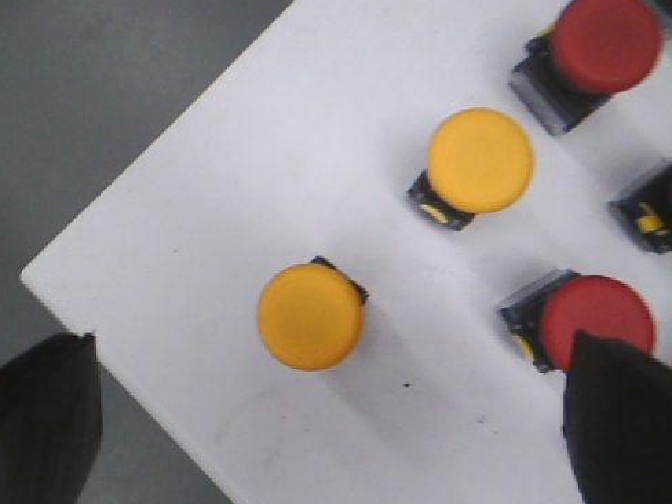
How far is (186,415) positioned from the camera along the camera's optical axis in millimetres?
316

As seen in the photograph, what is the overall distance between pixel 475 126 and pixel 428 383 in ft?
0.418

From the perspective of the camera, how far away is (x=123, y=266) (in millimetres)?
320

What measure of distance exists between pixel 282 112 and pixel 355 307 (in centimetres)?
12.1

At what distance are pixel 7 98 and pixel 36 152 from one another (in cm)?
10.3

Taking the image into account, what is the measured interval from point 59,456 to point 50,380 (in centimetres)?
1.1

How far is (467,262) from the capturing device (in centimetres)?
31.4

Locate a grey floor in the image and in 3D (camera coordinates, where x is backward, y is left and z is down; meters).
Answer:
(61, 91), at (-1.112, 0.453, -0.265)

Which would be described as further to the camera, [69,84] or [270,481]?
[69,84]

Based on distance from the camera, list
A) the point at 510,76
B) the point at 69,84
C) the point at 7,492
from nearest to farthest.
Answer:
the point at 7,492 < the point at 510,76 < the point at 69,84

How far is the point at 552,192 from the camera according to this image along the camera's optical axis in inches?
12.32

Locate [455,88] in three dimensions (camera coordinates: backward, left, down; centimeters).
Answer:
(-31.7, -5.6, -7.7)

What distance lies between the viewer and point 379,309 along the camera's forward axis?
1.032 feet

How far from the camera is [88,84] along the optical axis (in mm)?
1112

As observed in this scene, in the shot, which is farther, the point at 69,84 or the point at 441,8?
the point at 69,84

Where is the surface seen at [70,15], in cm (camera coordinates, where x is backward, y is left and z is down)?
(-111.7, 44.1, -39.3)

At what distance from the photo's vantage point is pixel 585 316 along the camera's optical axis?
0.237 m

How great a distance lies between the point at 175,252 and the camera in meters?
0.319

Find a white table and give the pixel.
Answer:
[351,475]
